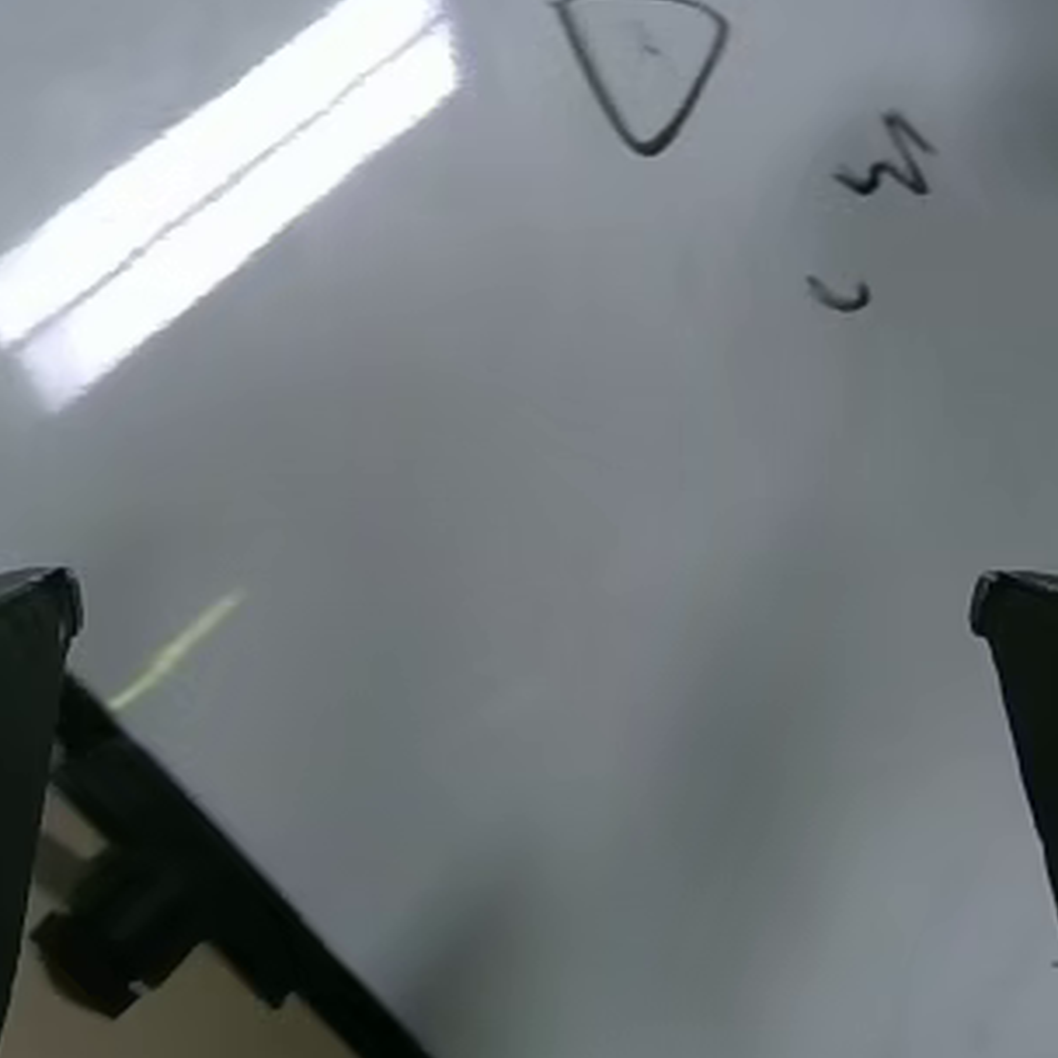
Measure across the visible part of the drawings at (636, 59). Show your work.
Real span ≈ 1.9 cm
Endpoints: (554, 13), (697, 93)
Span in pixels = √((697 − 554)² + (93 − 13)²) = 164 px
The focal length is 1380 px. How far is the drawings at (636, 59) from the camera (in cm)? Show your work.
Depth = focal length × real span ÷ span in pixels = 1380 × 1.9 ÷ 164 = 16.0 cm
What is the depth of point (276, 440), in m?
0.133
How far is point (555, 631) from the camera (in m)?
0.140
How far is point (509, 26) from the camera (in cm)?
15.2
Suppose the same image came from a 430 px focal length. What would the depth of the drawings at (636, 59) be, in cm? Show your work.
Depth = focal length × real span ÷ span in pixels = 430 × 1.9 ÷ 164 = 5.0 cm
